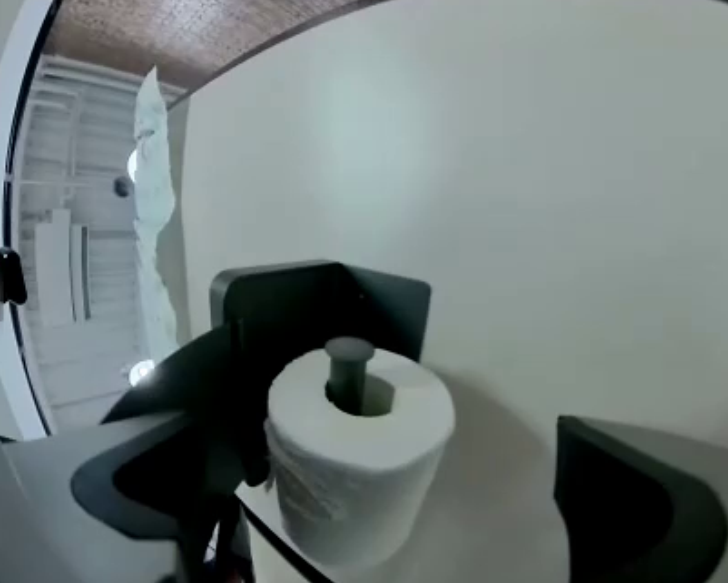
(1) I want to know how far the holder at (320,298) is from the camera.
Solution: It's 21.0 centimeters away.
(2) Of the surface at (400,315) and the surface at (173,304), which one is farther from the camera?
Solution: I'd go with the surface at (173,304).
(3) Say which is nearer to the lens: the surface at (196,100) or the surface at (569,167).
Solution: That would be the surface at (569,167).
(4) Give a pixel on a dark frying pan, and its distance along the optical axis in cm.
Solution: I can't spot any dark frying pan.
